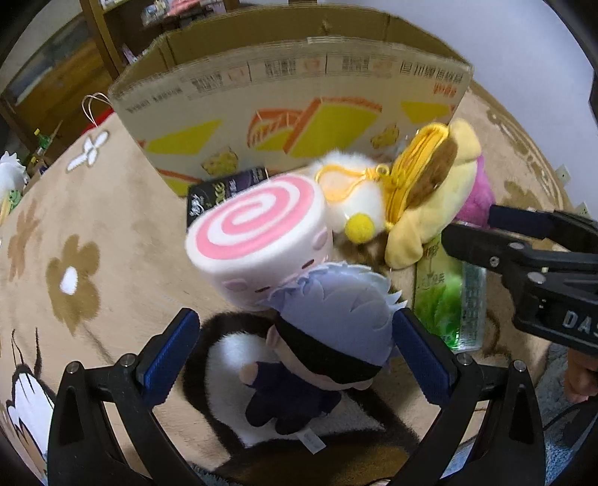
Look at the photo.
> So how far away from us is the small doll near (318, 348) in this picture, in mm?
101 mm
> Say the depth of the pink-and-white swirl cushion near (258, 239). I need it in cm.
10 cm
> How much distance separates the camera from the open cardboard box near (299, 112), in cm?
13 cm
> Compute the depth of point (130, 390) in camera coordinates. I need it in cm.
5 cm
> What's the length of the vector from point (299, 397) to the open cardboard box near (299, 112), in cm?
16 cm
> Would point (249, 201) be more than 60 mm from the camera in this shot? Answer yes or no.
yes
